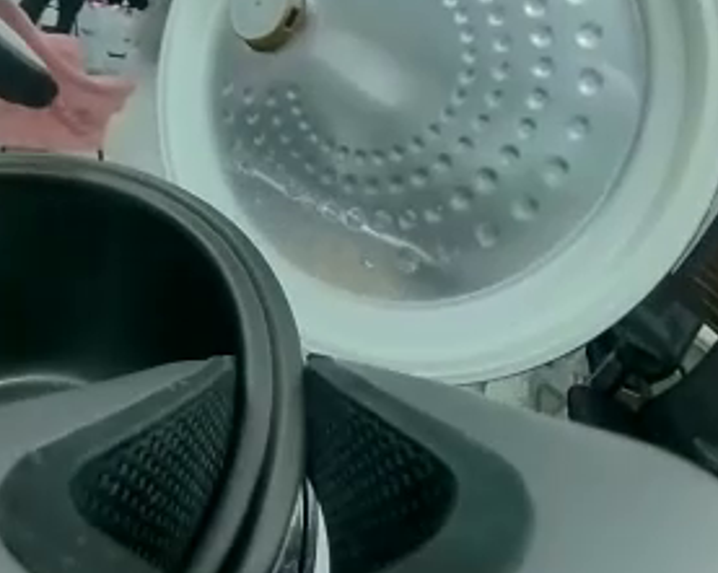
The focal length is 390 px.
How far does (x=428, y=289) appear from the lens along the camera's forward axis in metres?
0.17

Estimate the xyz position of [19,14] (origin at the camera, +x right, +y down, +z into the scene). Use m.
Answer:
(-1.008, -0.760, 0.708)

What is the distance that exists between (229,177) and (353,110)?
0.267 ft

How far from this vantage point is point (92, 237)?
14.1cm

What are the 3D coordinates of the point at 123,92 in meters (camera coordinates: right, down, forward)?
(-0.952, -0.753, 1.274)

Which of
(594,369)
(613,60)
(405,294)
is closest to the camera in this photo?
(613,60)

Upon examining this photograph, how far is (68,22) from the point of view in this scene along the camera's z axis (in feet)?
5.84

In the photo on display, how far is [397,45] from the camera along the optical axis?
0.15 meters

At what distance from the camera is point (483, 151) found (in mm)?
146

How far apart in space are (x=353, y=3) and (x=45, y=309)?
0.672 ft

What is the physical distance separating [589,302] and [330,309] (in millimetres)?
105

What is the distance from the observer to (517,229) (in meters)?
0.15

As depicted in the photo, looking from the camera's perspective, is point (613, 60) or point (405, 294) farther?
point (405, 294)

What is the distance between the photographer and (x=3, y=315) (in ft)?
0.48

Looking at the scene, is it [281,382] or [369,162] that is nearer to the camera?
[281,382]

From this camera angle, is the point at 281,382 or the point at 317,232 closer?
the point at 281,382

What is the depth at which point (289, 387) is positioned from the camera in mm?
120

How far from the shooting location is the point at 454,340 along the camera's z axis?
15.9cm

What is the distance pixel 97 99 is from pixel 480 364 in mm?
1637

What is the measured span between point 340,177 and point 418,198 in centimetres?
3.8

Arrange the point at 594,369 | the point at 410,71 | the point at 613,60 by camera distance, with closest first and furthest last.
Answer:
the point at 613,60 → the point at 410,71 → the point at 594,369

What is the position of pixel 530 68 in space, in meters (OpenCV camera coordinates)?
(0.067, -0.075, 0.129)
